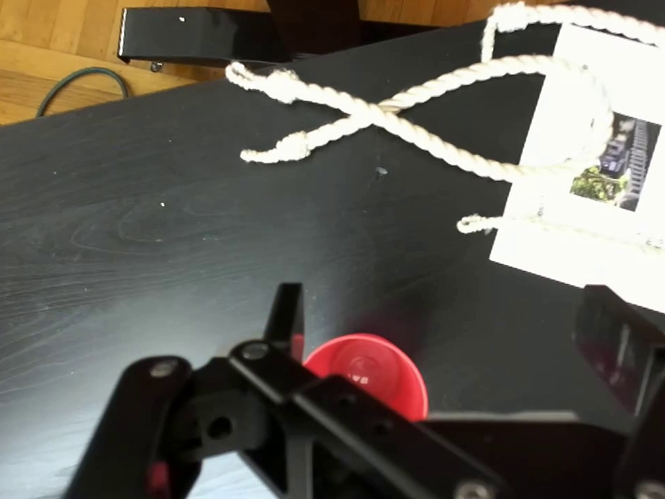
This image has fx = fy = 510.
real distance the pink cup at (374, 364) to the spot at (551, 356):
13 centimeters
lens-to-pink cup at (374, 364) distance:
36 centimeters
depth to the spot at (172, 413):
10 centimeters
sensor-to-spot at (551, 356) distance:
36 centimeters
